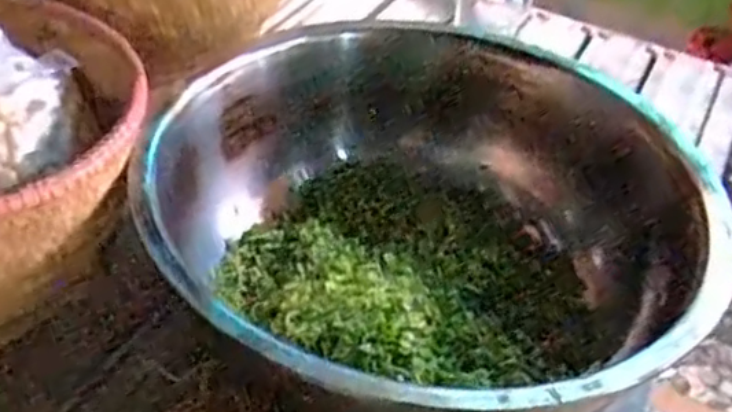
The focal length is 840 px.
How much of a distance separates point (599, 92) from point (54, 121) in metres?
0.405

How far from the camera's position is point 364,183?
714 millimetres

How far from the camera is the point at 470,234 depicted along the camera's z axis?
0.683 metres

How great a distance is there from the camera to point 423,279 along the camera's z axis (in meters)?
0.617

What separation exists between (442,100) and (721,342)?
4.747ft

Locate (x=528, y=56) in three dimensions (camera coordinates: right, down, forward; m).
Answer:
(0.134, -0.124, 0.703)

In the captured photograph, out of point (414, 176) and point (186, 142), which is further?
point (414, 176)

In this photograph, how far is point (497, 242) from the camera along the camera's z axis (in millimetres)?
674

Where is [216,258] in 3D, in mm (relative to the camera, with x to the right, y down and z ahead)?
(-113, 40, 633)

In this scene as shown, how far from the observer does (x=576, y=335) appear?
627mm

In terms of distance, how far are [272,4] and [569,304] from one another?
34.1 cm

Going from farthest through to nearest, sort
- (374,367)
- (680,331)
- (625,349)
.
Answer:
(625,349)
(374,367)
(680,331)

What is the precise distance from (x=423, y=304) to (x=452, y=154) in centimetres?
17.0

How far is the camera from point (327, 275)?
61.7cm

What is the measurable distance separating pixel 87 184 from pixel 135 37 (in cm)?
23.1

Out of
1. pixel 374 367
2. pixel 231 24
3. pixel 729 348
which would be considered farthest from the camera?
pixel 729 348

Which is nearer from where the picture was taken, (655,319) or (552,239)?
(655,319)

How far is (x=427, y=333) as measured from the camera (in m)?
0.570

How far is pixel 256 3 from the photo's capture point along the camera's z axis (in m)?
0.682

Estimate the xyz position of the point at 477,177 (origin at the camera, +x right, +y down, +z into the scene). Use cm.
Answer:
(9.2, -2.3, 70.1)

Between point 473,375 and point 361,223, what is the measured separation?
0.174m

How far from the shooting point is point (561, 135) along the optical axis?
0.675 metres

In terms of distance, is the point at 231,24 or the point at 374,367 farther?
the point at 231,24
